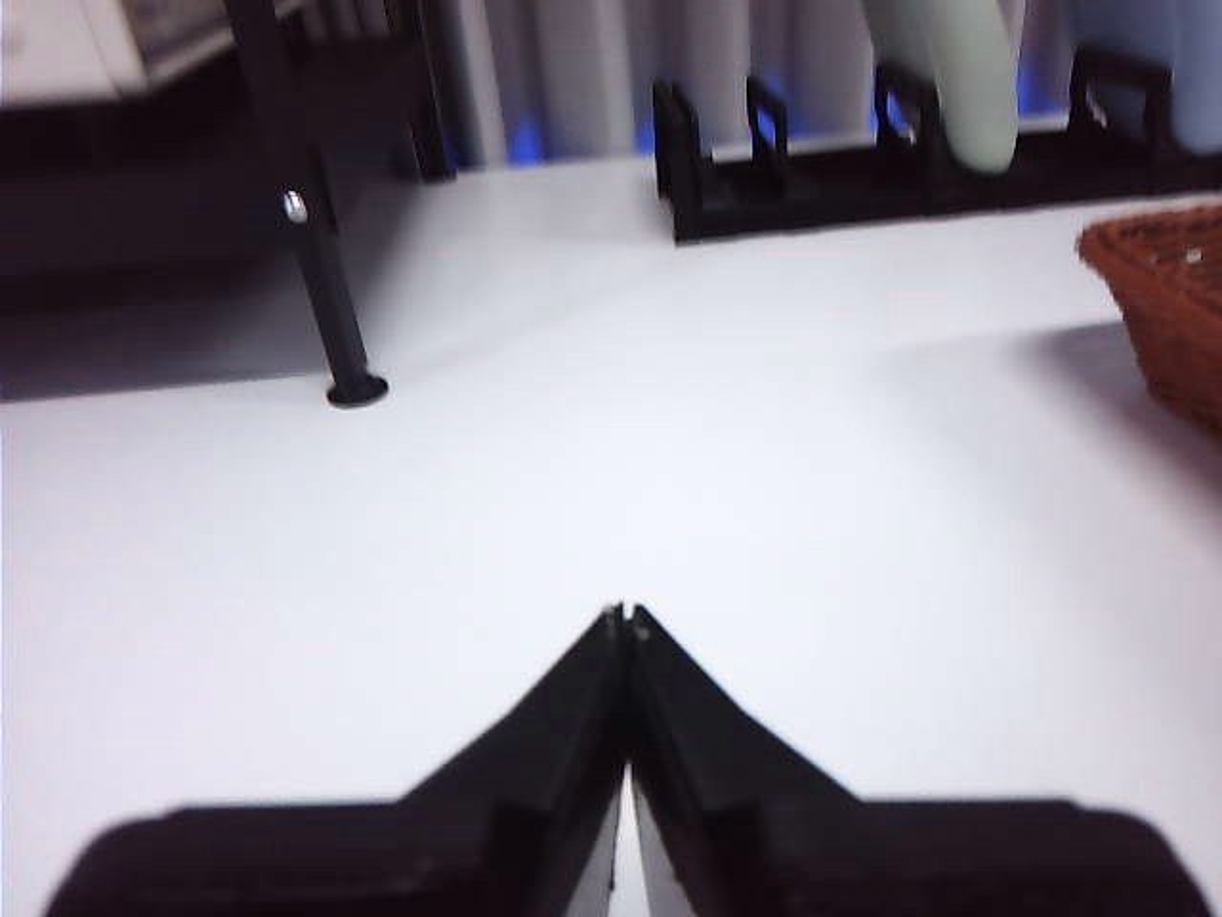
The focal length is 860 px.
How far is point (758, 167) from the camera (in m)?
0.620
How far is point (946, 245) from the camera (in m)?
0.530
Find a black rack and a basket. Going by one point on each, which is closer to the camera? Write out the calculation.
Black rack: pixel (905, 176), depth ≈ 57.7 cm
Basket: pixel (1173, 295), depth ≈ 30.8 cm
Compare the depths: 30.8 < 57.7
Closer to the camera: basket
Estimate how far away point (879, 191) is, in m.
0.560
